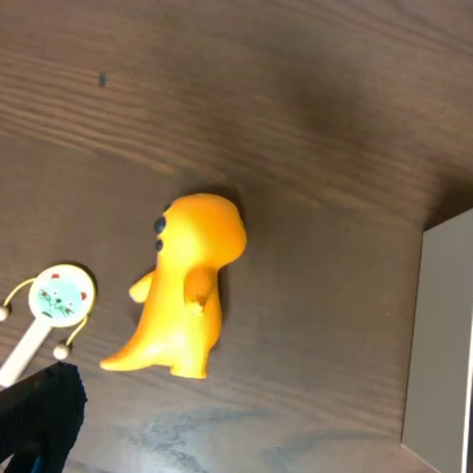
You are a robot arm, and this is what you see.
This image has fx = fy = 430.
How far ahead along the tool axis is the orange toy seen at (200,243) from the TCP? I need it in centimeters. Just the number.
20.6
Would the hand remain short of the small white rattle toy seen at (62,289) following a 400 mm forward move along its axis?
No.
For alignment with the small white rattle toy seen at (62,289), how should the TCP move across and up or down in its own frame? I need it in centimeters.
left 17.6 and down 11.8
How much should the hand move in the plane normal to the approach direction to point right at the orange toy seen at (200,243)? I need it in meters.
left 0.057 and down 0.069
